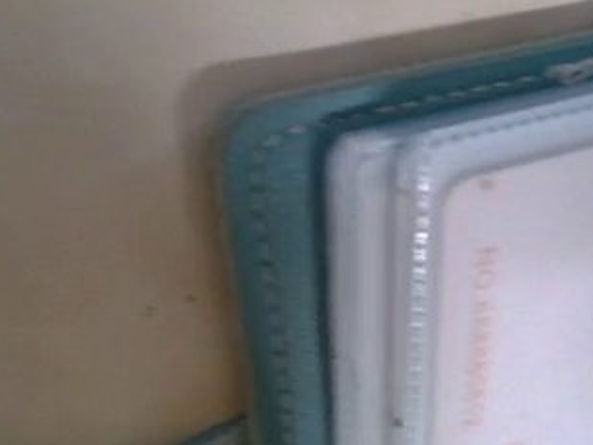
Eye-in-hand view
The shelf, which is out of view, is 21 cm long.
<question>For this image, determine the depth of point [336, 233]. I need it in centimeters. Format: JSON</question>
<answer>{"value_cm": 8.0}</answer>
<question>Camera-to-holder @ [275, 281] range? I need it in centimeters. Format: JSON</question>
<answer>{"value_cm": 8.2}</answer>
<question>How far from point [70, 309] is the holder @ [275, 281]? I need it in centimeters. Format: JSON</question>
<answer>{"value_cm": 2.2}</answer>
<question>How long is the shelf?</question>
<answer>21 cm</answer>
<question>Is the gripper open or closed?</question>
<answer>Can't tell; no gripper is clearly visible</answer>
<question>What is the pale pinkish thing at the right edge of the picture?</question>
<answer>A card or paper with faint orange print</answer>
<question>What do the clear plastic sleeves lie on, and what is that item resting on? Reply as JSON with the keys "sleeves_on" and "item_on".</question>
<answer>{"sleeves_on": "teal stitched cover", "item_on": "pale tan surface"}</answer>
